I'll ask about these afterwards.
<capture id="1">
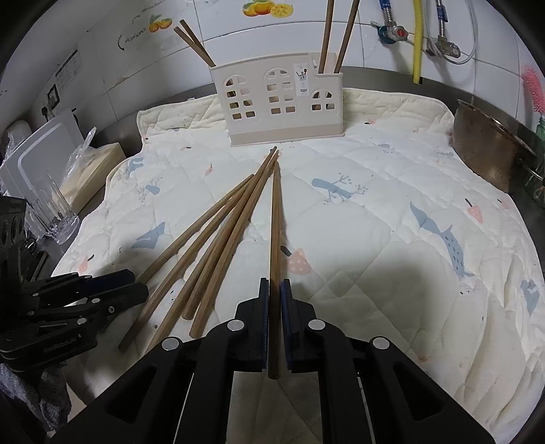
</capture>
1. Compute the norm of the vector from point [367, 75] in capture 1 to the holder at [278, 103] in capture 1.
22.8 cm
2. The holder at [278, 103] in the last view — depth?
26.7 cm
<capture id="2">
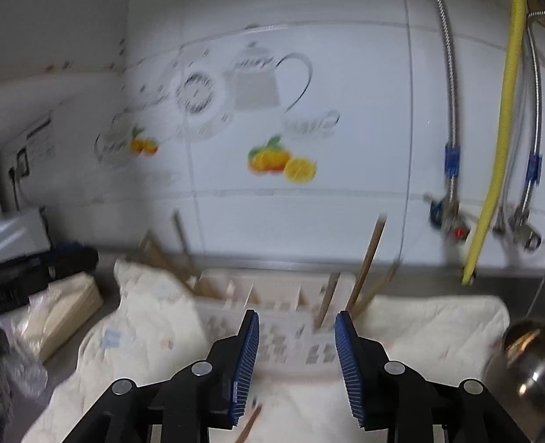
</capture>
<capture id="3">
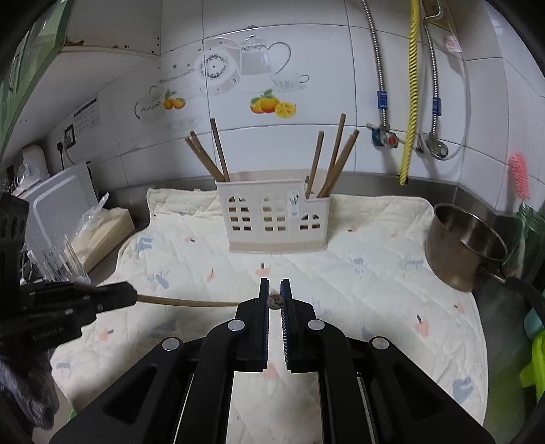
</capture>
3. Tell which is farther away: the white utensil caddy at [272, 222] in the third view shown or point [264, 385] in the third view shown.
the white utensil caddy at [272, 222] in the third view shown
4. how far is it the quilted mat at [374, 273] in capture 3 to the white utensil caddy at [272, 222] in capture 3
20.0 cm
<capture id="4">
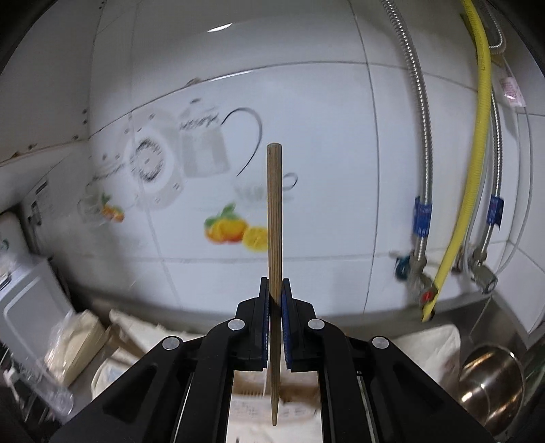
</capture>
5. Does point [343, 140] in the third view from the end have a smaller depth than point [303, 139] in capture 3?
yes
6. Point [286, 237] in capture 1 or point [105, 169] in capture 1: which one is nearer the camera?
point [286, 237] in capture 1
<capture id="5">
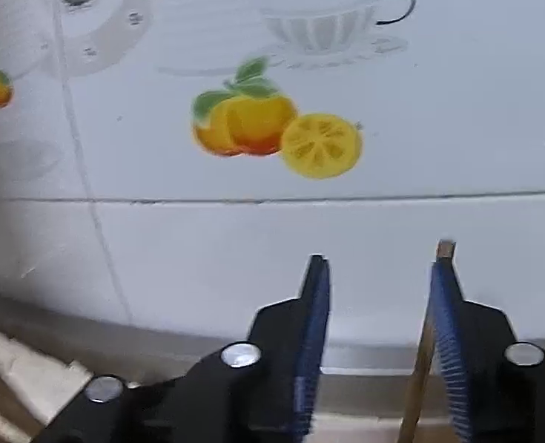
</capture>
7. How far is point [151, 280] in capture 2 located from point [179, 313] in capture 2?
8.2 cm
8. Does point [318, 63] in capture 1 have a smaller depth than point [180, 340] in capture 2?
yes
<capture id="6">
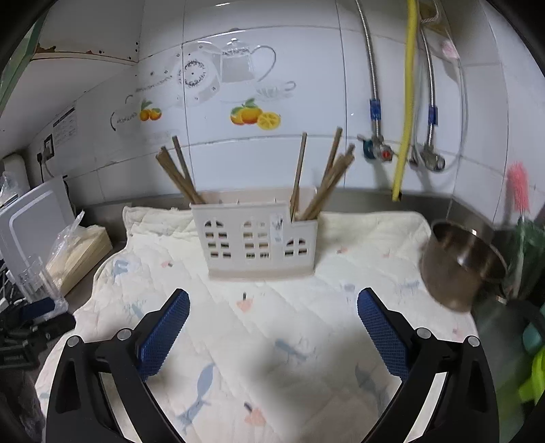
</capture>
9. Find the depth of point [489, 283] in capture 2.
33.3 cm
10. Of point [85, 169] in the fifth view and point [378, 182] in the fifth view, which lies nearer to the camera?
point [378, 182] in the fifth view
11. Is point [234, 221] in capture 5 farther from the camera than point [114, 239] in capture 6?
no
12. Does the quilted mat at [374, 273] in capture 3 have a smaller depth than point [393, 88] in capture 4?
no
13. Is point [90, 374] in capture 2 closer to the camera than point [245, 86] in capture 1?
no
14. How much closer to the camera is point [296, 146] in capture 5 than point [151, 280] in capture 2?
21.3 cm
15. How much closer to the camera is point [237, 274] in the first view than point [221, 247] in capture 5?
14.3 cm
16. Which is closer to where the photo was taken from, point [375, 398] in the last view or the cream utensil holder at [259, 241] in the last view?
point [375, 398] in the last view
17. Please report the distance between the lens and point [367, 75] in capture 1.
30.5 cm
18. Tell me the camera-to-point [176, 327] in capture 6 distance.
9.0 cm
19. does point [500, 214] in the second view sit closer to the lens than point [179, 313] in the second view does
yes
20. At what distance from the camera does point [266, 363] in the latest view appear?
22.0 cm
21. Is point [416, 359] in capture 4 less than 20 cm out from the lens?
no
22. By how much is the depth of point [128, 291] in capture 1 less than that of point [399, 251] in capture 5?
13.2 cm
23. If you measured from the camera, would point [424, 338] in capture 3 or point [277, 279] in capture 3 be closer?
point [424, 338] in capture 3
